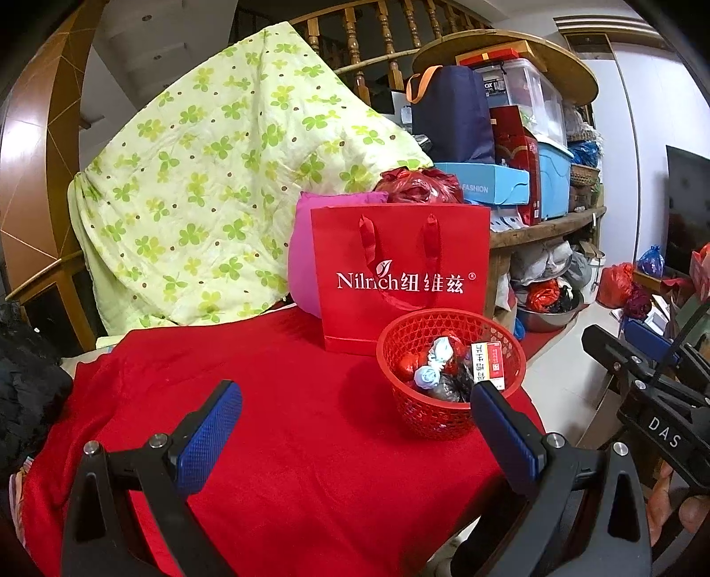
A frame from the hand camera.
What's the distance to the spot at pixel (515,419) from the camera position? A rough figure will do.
8 cm
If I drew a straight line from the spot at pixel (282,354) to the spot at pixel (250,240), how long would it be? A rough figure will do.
62 cm
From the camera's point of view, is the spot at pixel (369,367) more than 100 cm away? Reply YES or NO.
NO
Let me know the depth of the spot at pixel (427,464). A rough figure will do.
35 cm
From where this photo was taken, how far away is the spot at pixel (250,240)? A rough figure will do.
107 cm
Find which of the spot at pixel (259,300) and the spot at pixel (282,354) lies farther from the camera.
the spot at pixel (259,300)
